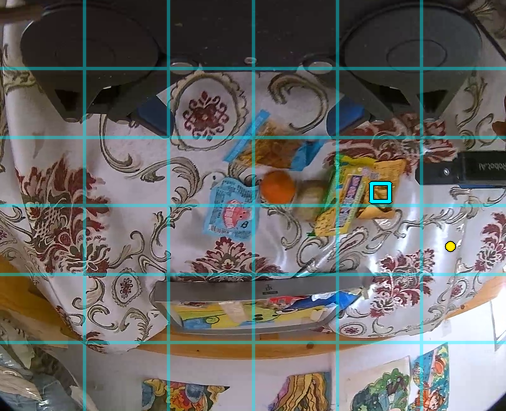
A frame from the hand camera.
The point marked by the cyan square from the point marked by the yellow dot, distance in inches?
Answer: 7.5 inches
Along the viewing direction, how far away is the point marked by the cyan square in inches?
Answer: 10.8 inches
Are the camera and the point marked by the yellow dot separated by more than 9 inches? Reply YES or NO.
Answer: YES
